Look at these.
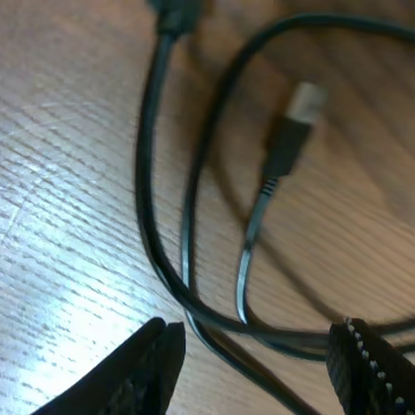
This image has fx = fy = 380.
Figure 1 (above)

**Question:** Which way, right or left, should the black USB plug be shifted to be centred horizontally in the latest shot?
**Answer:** left

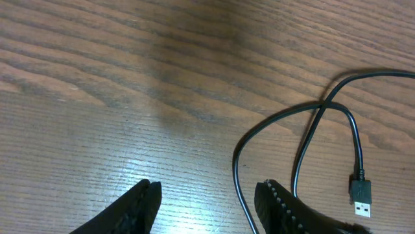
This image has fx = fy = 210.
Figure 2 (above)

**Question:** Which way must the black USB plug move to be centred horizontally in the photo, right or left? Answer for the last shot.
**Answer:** left

